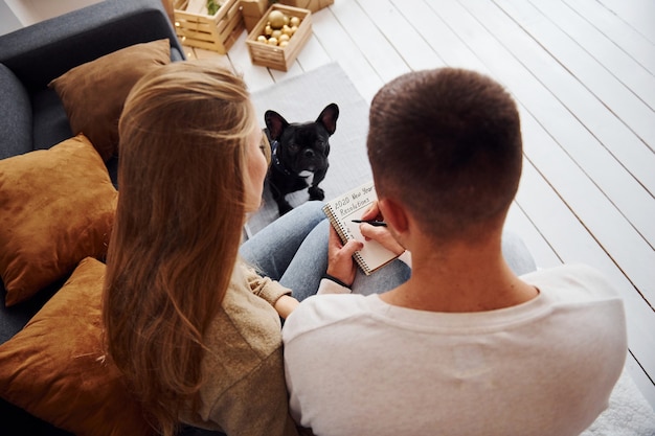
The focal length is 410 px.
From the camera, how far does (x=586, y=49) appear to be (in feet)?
7.48

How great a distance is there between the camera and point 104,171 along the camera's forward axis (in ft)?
4.83

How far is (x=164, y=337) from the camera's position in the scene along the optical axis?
2.36ft

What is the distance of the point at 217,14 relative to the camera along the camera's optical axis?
7.72 feet

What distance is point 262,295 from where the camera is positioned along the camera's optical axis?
41.3 inches

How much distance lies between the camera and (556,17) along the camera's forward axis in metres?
2.45

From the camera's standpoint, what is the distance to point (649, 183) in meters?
1.81

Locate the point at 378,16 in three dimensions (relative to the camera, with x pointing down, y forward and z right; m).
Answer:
(-1.30, 2.62, 0.33)

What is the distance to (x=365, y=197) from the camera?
4.20 feet

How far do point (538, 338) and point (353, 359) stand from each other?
266 mm

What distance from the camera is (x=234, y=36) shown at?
2.64 meters

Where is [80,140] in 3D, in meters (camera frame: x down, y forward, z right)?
(-0.29, 1.54, -0.94)

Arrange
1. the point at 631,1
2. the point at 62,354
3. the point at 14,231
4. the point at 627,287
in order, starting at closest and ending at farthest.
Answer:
the point at 62,354, the point at 14,231, the point at 627,287, the point at 631,1

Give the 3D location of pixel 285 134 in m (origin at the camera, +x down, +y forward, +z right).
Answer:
(-0.33, 1.61, -0.17)

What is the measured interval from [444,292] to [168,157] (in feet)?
1.61

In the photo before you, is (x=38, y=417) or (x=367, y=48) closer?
(x=38, y=417)

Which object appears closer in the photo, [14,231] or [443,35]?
[14,231]

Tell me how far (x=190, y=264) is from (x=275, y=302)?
1.19 ft

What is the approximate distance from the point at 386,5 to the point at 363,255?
2162mm

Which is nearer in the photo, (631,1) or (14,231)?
(14,231)

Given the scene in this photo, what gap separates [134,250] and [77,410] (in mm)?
429

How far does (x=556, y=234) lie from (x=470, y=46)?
4.14 feet

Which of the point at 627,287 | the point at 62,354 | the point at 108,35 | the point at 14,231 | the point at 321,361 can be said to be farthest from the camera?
the point at 108,35
